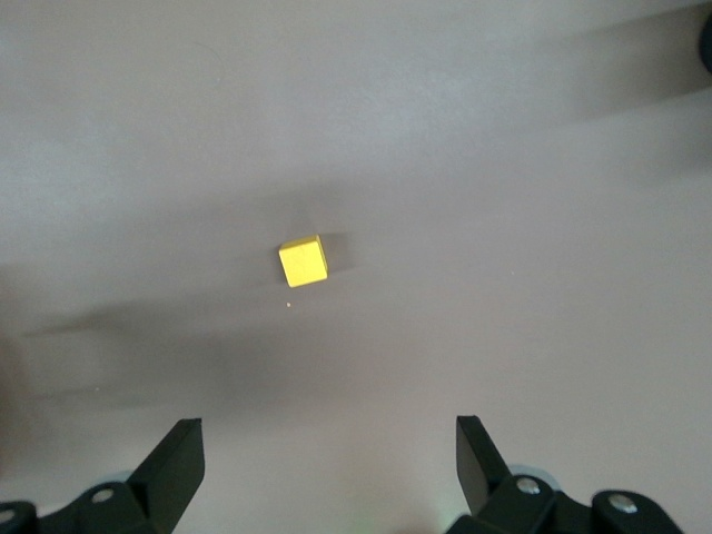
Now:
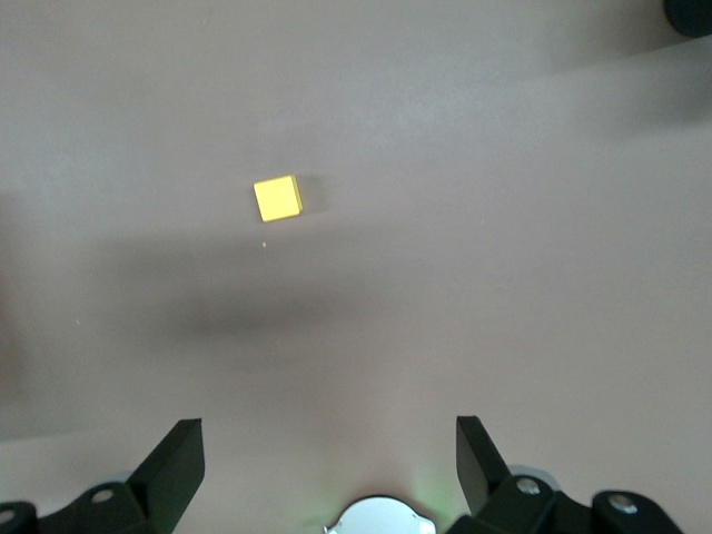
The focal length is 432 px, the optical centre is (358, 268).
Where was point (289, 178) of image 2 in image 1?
[316, 242]
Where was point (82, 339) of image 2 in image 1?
[103, 406]
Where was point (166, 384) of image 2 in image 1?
hidden
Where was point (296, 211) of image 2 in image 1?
[324, 276]
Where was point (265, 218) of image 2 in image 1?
[292, 284]
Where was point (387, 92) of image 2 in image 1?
[413, 146]
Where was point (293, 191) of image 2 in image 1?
[320, 256]
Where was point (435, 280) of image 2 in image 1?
[465, 332]
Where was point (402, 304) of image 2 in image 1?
[432, 356]
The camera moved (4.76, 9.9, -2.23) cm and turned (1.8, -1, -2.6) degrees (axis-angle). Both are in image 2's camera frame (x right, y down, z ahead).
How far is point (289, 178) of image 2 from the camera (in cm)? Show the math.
Same point in image 1: (316, 242)
Lens distortion: small
Without the rotation = (316, 242) rotated by (-1.8, 1, 2.6) degrees = (325, 254)
Shift in y = 254 - 178 = 76 px
Pixels from centre = 254 - 268 = -14 px
Depth = (focal length * move down - pixels from centre * move ahead) / shift = (432 * 9.9 - (-14) * (-2.23)) / 76 = (4276.8 - 31.22) / 76 = 4245.58 / 76 = 55.9 cm
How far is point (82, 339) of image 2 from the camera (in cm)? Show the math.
Same point in image 1: (103, 406)
Lens distortion: small
Without the rotation = (103, 406) rotated by (-1.8, 1, 2.6) degrees = (104, 408)
Shift in y = 408 - 339 = 69 px
Pixels from centre = 408 - 268 = 140 px
Depth = (focal length * move down - pixels from centre * move ahead) / shift = (432 * 9.9 - 140 * (-2.23)) / 69 = (4276.8 - (-312.2)) / 69 = 4589 / 69 = 66.5 cm
